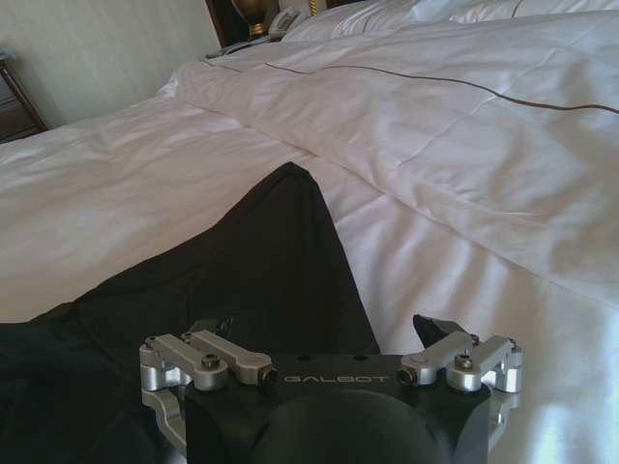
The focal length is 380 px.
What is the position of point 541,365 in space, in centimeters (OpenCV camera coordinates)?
(14.1, 7.8, 22.4)

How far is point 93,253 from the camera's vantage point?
0.497m

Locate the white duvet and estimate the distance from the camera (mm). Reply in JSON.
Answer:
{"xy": [463, 146], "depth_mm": 407}

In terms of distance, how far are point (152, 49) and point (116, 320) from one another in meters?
3.421

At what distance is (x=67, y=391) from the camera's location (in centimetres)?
27.8

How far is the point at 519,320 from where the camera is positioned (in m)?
0.253

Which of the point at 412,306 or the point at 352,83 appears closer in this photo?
the point at 412,306

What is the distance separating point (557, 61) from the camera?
1.529 ft

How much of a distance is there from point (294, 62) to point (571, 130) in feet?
2.199

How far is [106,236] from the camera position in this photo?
20.67 inches

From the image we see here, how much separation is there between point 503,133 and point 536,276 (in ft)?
0.649

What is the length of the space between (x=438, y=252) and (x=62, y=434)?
0.314 meters

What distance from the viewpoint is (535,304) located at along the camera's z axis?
25.6 centimetres

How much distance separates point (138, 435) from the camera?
0.227 metres

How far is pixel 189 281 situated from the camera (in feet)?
1.192

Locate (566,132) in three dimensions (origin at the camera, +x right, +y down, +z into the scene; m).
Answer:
(0.258, -0.102, 0.371)

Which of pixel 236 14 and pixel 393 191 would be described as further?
pixel 236 14

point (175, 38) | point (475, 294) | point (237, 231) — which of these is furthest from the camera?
point (175, 38)
